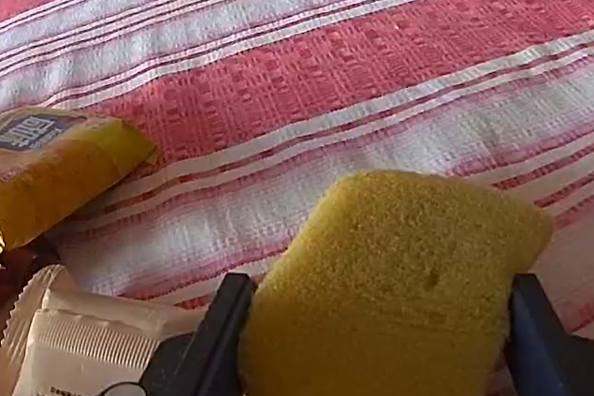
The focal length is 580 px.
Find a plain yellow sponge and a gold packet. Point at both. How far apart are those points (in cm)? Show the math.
Plain yellow sponge: at (372, 337), depth ≈ 9.9 cm
Gold packet: at (8, 176), depth ≈ 12.4 cm
Offset in the image plane ≈ 9.6 cm
Depth offset = 12.4 − 9.9 = 2.5 cm
Total distance = √(offset in the image plane² + depth offset²) = √(9.6² + 2.5²) = 9.9 cm
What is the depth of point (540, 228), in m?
0.12
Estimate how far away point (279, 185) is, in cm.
16.8
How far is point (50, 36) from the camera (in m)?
0.25
